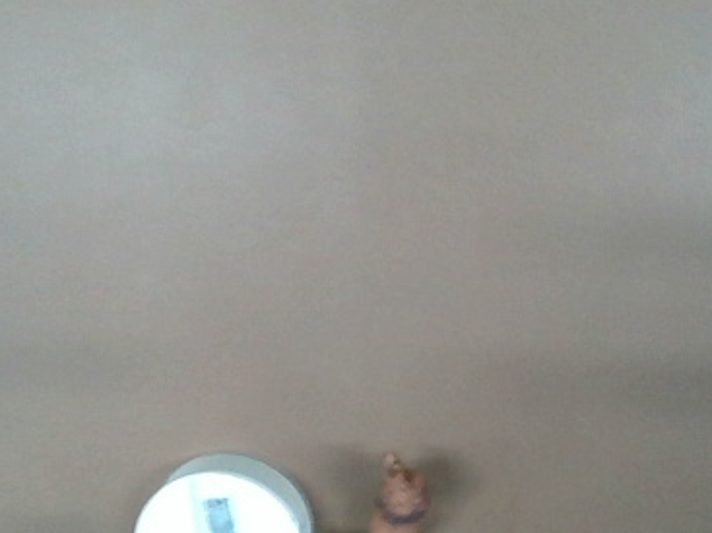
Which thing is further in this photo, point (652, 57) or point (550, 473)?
point (550, 473)

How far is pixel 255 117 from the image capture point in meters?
0.492

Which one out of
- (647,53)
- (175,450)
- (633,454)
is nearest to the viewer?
(647,53)

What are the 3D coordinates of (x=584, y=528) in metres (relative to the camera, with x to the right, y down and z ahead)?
(0.159, 0.182, 0.504)

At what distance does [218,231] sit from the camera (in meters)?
0.505

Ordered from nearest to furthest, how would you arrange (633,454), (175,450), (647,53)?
(647,53) → (633,454) → (175,450)

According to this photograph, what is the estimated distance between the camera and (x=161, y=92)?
1.630 ft

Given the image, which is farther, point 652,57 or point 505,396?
point 505,396

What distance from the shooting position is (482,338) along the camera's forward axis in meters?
0.495

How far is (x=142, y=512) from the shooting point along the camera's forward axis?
53.9 cm

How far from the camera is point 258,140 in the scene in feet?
1.621

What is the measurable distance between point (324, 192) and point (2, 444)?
302 mm

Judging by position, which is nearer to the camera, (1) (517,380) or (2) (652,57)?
(2) (652,57)

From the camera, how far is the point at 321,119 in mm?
488

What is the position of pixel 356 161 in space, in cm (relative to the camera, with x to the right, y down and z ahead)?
(0.0, -6.6, 48.9)

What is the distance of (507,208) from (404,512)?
20.1 cm

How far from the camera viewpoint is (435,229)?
1.605ft

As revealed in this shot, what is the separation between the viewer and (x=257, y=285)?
0.507 metres

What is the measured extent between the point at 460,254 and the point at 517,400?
105 mm

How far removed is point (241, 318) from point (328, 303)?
6.1 cm

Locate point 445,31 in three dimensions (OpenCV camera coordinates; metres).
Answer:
(0.055, -0.142, 0.473)

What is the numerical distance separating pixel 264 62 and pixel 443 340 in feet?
0.692

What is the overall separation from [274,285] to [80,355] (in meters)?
0.149
